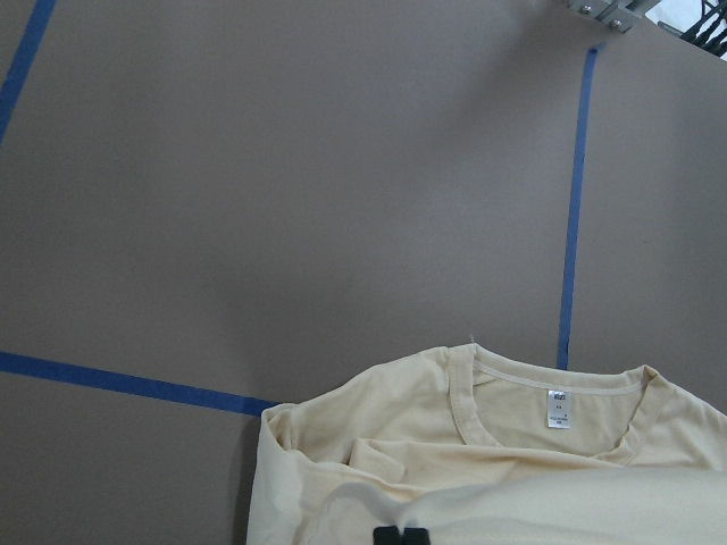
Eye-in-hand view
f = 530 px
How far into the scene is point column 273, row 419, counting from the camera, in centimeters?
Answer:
29.6
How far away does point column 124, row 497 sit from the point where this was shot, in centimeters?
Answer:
28.1
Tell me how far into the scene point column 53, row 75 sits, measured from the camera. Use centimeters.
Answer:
30.2
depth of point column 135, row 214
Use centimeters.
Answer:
30.5
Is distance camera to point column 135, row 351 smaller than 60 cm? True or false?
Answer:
True.
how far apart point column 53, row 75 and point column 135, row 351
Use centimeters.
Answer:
16.6
